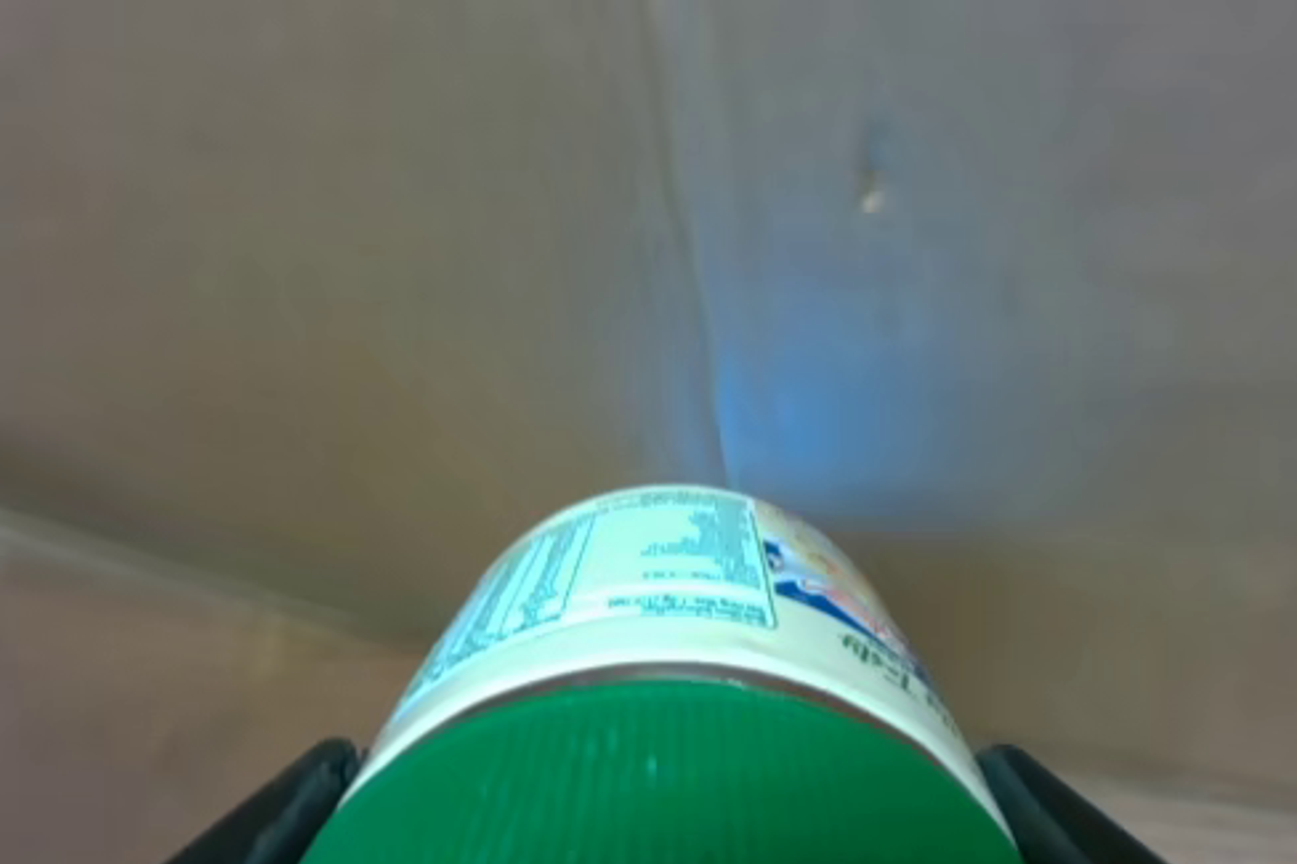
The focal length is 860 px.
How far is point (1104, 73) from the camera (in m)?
0.152
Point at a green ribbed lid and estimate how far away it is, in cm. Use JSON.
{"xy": [631, 814], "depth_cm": 5.9}
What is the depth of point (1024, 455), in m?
0.218
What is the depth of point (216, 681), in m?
0.407
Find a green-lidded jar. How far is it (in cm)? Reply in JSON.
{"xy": [673, 780], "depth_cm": 6.2}
